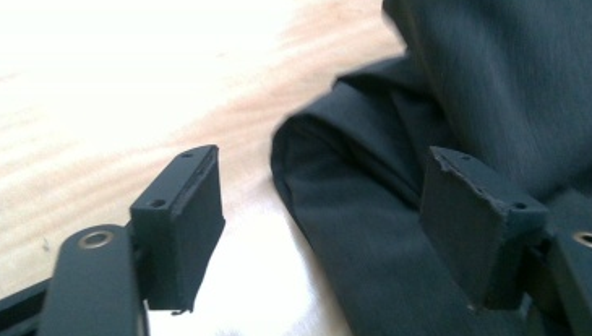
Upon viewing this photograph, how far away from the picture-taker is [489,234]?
75mm

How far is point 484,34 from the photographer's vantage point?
15.9 cm

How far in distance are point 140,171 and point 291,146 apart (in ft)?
0.263

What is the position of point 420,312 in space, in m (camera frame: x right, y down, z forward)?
(0.048, 0.056, 0.134)

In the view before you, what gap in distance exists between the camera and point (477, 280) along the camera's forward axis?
8.0 centimetres

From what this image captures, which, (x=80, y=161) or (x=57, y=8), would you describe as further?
(x=57, y=8)

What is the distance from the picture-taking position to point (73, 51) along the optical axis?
0.239 metres

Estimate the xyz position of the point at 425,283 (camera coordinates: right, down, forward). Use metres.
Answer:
(0.053, 0.047, 0.142)

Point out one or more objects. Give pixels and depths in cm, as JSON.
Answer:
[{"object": "garment", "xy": [508, 72], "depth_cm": 16.2}]

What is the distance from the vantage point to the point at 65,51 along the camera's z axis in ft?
0.780

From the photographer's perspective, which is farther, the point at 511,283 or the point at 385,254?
the point at 385,254

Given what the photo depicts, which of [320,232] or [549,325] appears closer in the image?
[549,325]

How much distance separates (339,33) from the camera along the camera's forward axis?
295 millimetres

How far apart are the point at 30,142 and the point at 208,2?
0.600 ft

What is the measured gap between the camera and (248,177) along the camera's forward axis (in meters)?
0.189

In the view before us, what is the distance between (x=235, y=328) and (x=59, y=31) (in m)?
0.241

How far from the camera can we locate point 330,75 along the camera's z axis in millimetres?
256

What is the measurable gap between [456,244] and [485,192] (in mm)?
17
